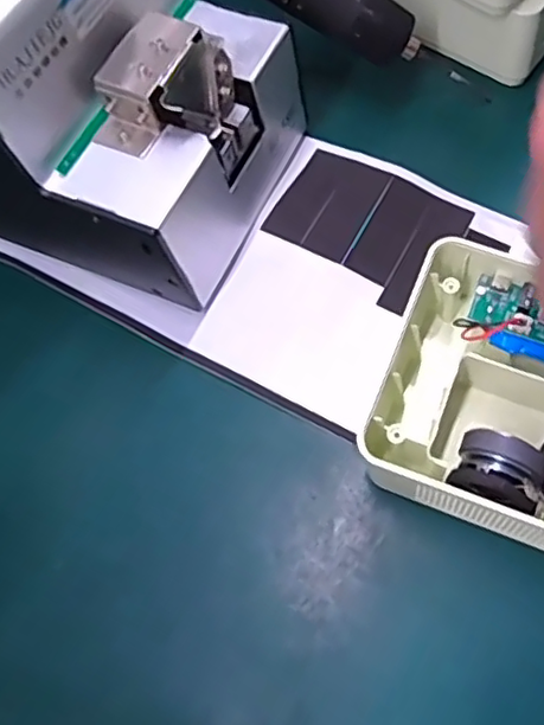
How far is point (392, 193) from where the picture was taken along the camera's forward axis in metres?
0.363

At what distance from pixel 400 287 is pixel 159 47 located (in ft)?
0.515

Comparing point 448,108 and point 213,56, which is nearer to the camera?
point 213,56

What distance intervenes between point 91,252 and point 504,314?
0.677ft

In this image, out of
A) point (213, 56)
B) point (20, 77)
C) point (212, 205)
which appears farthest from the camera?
point (212, 205)

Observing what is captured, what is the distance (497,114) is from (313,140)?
11.0 cm

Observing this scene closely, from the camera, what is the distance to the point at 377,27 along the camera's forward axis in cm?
34.2

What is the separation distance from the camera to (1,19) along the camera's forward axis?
0.831 feet

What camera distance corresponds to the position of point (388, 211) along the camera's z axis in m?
0.361

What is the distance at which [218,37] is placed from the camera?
1.048ft

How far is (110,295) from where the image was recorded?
370 millimetres

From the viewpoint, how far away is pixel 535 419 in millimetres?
311

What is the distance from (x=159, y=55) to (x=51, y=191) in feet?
0.234

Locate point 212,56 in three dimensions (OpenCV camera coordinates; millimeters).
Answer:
(-26, -135, 298)

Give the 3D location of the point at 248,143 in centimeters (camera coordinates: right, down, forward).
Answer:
(-1.0, -10.5, 32.6)

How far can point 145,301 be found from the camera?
0.365 m

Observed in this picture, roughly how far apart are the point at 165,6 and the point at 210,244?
0.119m

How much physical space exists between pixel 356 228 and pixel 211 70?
0.108 meters

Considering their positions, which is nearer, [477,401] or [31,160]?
[31,160]

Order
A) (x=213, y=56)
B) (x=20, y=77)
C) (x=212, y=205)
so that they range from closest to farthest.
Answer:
(x=20, y=77) < (x=213, y=56) < (x=212, y=205)

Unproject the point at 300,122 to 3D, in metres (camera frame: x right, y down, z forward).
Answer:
(0.016, -0.138, 0.385)

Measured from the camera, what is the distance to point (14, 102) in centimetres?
26.9
